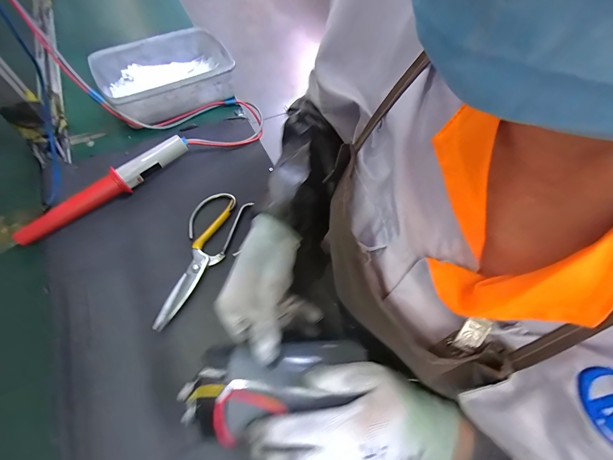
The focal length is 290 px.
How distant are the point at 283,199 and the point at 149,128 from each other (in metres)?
0.353

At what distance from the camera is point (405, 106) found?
0.581ft

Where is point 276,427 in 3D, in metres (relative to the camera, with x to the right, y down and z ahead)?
(-0.023, 0.156, 0.228)

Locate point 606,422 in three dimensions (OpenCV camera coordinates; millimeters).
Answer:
(131, 84, 126)

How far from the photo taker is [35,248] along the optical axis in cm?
38.5

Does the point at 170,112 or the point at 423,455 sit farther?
the point at 170,112

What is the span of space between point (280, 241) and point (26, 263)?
1.154ft

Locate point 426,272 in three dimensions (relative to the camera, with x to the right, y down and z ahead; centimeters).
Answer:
(7.8, 2.7, 18.6)

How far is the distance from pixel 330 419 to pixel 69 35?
3.734 feet

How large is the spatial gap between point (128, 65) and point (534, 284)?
679mm

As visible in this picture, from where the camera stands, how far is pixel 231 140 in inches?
19.63

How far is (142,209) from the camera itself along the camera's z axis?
427 mm

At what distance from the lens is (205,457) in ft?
0.940

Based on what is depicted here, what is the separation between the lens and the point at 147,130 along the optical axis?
1.656 feet

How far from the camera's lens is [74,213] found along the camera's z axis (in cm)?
40.3

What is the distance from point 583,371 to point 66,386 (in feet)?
1.453

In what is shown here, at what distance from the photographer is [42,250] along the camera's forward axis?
0.383 m

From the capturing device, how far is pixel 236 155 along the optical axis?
0.492 m

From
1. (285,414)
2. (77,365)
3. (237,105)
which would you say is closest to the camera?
(285,414)

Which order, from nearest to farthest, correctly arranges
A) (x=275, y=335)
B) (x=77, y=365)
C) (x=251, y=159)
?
(x=275, y=335)
(x=77, y=365)
(x=251, y=159)

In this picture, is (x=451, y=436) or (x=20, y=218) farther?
(x=20, y=218)

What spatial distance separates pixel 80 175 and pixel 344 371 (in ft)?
1.624

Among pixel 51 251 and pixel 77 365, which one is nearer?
pixel 77 365
